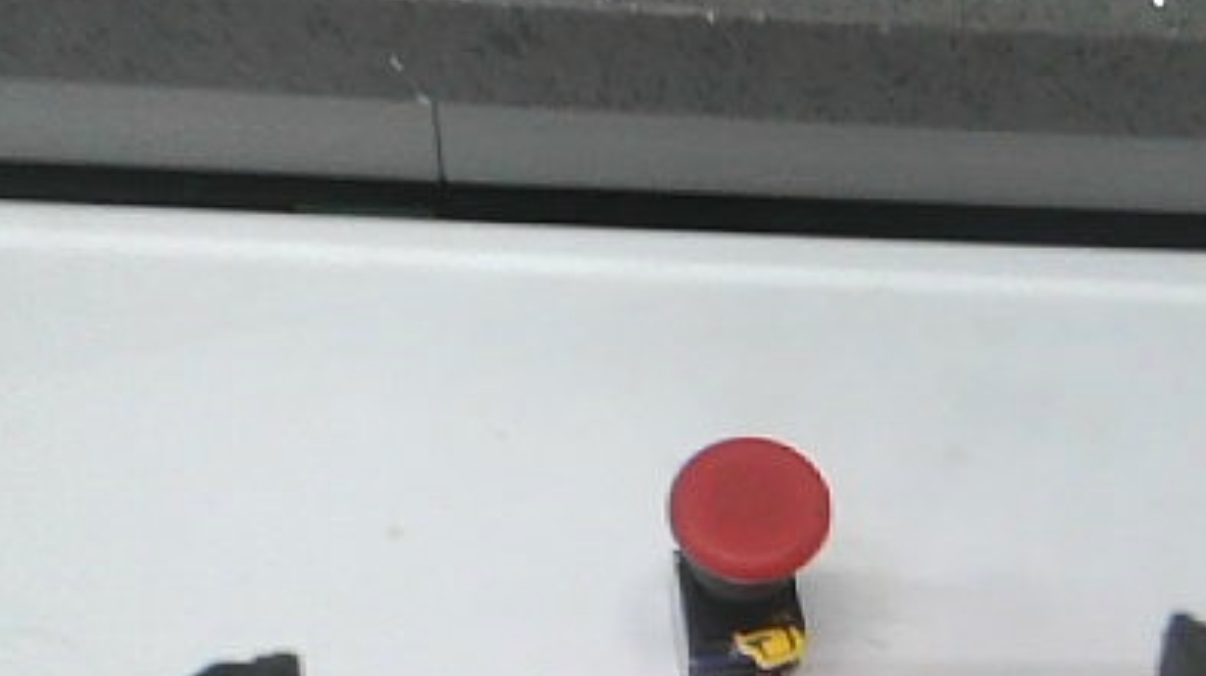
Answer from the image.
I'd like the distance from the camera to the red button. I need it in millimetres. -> 351
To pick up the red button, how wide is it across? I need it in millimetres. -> 37
